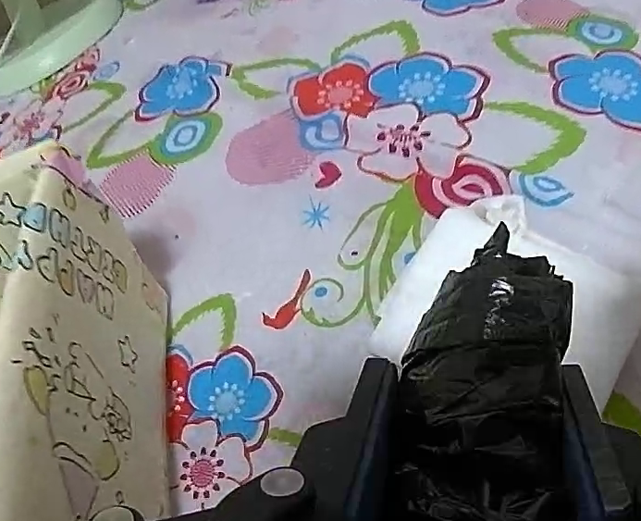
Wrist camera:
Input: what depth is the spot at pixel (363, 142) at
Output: 30.2 cm
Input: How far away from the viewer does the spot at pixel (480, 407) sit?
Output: 9.7 cm
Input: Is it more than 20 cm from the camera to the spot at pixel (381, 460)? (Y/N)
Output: N
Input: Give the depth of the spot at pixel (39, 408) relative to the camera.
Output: 13.5 cm
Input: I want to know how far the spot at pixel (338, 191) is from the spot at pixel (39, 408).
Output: 18.4 cm
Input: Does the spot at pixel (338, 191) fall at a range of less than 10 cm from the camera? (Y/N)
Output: N
